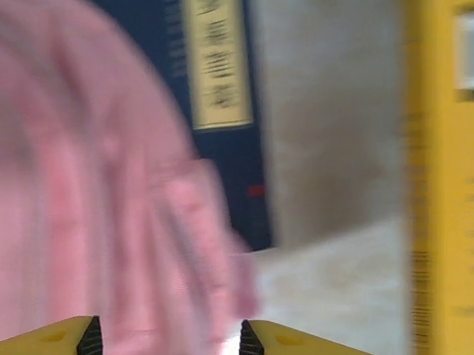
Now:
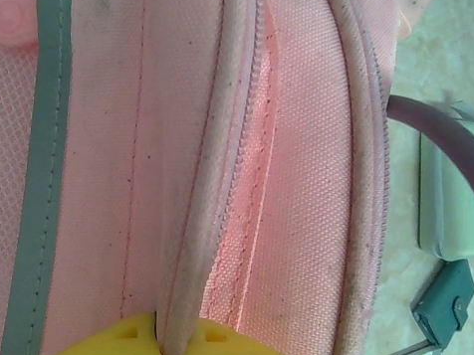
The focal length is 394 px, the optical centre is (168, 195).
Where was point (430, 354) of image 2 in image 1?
out of view
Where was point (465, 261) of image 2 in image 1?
out of view
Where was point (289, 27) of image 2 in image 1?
out of view
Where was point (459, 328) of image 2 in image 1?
out of view
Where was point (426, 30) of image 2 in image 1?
out of view
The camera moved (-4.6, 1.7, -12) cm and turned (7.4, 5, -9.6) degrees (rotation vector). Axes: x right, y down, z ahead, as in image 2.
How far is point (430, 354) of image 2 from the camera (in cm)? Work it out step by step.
Match in image 1: out of view, so can't triangulate
Depth ≈ 48.3 cm
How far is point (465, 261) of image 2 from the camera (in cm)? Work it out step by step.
Match in image 1: out of view, so can't triangulate
Depth ≈ 50.6 cm
